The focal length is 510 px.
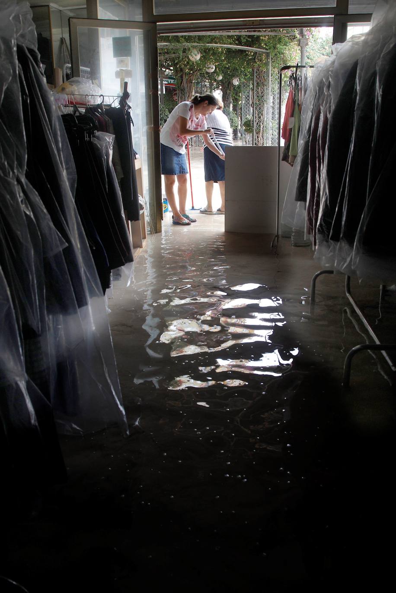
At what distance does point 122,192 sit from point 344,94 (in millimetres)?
1372

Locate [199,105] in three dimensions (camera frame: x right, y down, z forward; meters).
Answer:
(0.02, -1.93, 5.18)

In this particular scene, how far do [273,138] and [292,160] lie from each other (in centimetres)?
762

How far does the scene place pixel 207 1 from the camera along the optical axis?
4.63m

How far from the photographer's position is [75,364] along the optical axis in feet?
5.50

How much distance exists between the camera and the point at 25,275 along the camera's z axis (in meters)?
1.25

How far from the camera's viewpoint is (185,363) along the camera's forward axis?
7.79 feet

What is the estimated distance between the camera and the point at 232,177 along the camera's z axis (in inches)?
194

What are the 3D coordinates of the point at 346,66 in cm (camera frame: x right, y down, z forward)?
(62, -96, 214)

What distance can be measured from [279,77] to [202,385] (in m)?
2.81

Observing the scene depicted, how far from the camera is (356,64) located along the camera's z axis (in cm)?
202

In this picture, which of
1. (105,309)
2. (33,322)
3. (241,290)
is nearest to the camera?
(33,322)

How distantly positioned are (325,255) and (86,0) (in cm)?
345

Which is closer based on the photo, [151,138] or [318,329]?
[318,329]

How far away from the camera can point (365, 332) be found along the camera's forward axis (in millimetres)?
2658

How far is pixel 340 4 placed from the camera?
14.6 feet

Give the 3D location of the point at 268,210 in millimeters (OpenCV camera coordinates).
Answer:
(678, -832, 4961)

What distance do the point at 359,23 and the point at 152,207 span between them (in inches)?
96.9

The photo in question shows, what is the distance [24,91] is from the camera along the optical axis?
1348 mm

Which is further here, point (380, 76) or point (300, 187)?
point (300, 187)

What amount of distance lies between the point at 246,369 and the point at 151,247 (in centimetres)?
245

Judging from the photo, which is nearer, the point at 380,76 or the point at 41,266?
the point at 41,266

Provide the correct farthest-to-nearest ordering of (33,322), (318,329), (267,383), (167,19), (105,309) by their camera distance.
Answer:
(167,19)
(318,329)
(267,383)
(105,309)
(33,322)
